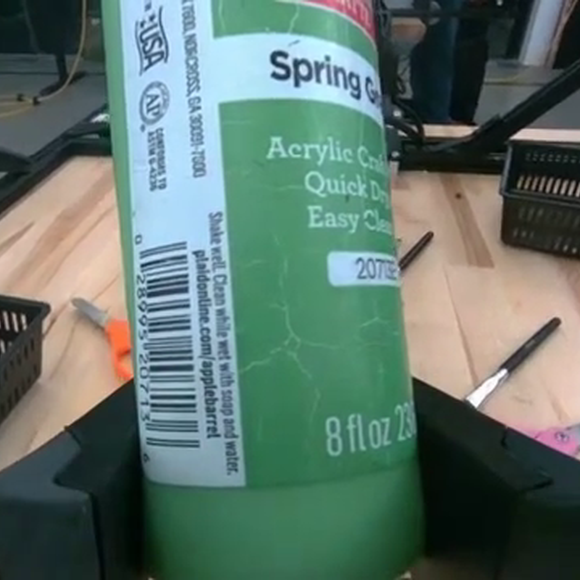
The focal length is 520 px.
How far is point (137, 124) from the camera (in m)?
0.074
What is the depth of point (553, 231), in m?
0.438
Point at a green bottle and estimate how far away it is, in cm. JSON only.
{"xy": [258, 239], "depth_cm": 6.7}
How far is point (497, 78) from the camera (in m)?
3.236
